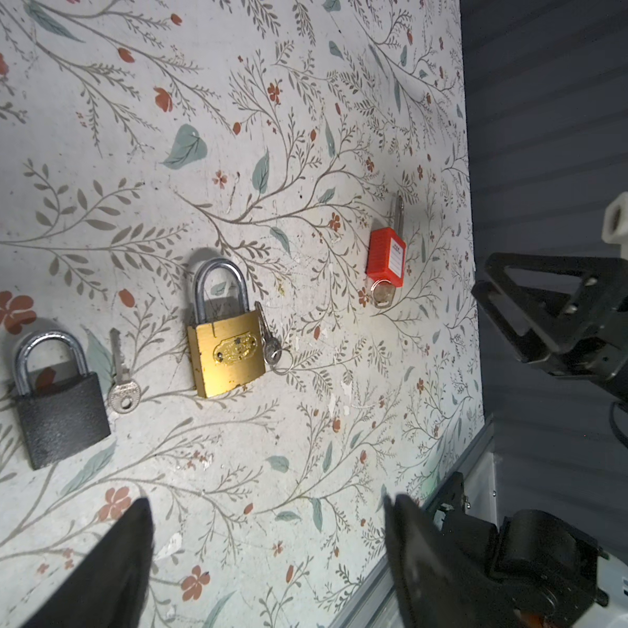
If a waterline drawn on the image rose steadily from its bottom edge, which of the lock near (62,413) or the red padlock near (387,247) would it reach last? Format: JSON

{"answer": "the red padlock"}

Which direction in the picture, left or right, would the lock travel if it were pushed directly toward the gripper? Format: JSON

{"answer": "right"}

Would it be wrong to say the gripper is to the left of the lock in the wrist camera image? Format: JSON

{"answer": "yes"}

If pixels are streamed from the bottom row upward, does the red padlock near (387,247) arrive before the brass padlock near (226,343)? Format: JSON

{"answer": "no"}

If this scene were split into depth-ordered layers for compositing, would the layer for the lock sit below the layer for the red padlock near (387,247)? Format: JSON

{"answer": "no"}

